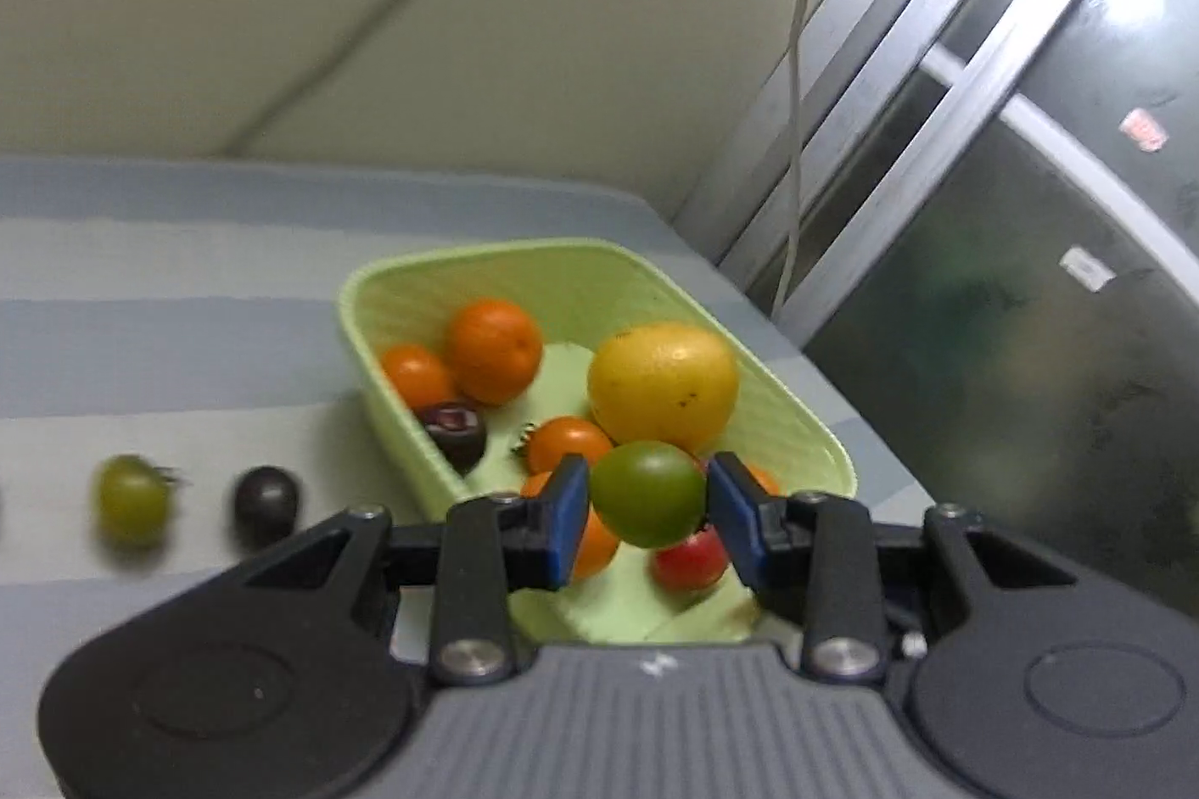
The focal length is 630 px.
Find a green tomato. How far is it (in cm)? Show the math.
Position in the image: (648, 493)
Edge pixels: (647, 441), (647, 550)
Apparent size = 550 − 441 = 109 px
Real size ≈ 2.5 cm
Distance from the camera = focal length × real size ÷ apparent size = 630 × 2.5 ÷ 109 = 14.4 cm
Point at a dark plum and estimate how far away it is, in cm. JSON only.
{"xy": [453, 431], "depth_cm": 19.1}
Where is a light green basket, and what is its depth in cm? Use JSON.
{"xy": [405, 282], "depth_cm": 22.2}
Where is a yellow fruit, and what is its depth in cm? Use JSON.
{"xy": [663, 387], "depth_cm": 24.3}
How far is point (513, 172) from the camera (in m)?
0.479
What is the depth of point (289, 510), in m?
0.154
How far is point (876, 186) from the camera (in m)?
0.501
